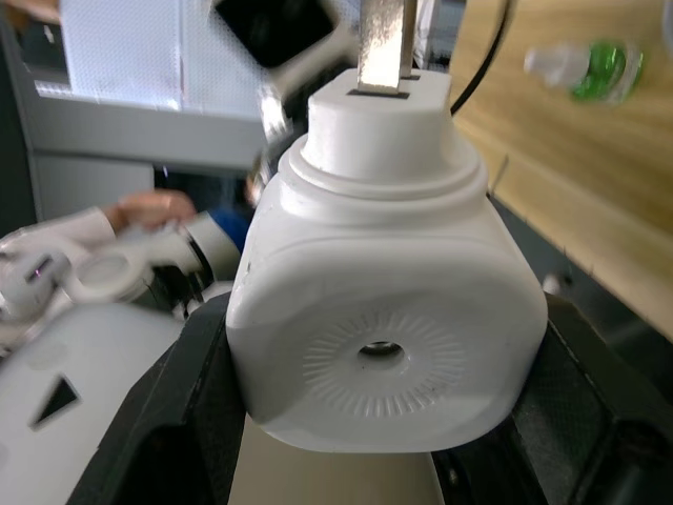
**Question:** quick q: the white cap at pixel (585, 64) farther from cam than the spot at (304, 267)? Return a boolean.
**Answer:** True

**Question:** Looking at this photo, what's the depth of the spot at (365, 361) in cm? Leave out the unit.
**Answer:** 8.1

**Question:** Find the distance between the spot at (360, 278) and the camera. (in cm) Leave out the unit.
**Answer:** 6.4

**Question:** 5 centimetres — is the spot at (320, 117) closer than that to the camera? Return a boolean.
**Answer:** False

**Question:** Kindly provide the distance between the white cap at pixel (585, 64) and the spot at (360, 278). (in cm) Leave out the unit.
**Answer:** 33.1

**Question:** What's the depth to the spot at (534, 407) in cm? Leave out the unit.
**Answer:** 7.7

